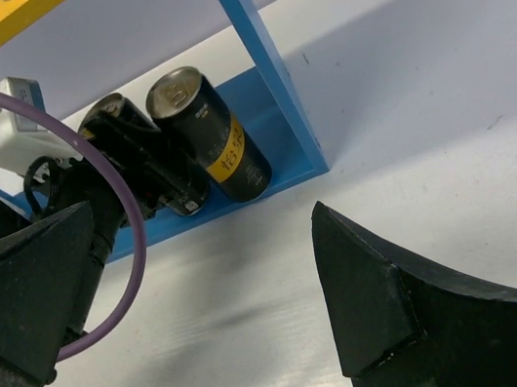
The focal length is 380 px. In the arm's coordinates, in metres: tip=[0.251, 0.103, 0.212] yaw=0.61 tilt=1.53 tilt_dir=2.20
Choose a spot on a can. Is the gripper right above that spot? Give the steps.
Can: pixel (184, 105)
Where the gripper would land: (344, 334)
Offset right in the picture ≈ -0.052 m
Offset up in the picture ≈ 0.138 m
Picture right, in the arm's axes = (cos(yaw), sin(yaw)) = (cos(0.61), sin(0.61)) = (0.820, 0.573)
Picture up, in the arm's axes = (-sin(yaw), cos(yaw)) = (-0.573, 0.820)
Move = offset right * picture right + offset up * picture up = -0.052 * (0.820, 0.573) + 0.138 * (-0.573, 0.820) = (-0.122, 0.083) m
Goal = tip + move = (0.251, 0.103) + (-0.122, 0.083) = (0.129, 0.186) m
Length of the move = sqrt((-0.122)^2 + 0.083^2) = 0.148 m
Lined up (within 0.02 m)? 0.148 >= 0.02, so no
